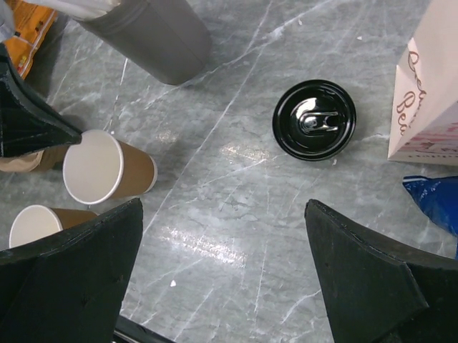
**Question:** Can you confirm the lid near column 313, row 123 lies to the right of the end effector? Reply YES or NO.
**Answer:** YES.

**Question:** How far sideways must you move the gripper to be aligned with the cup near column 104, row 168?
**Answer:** 0.147 m left.

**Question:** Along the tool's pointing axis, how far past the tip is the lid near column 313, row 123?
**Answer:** Approximately 0.167 m.

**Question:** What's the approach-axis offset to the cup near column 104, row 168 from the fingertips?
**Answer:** Approximately 0.128 m.

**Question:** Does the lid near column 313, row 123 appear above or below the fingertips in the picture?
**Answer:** Above.

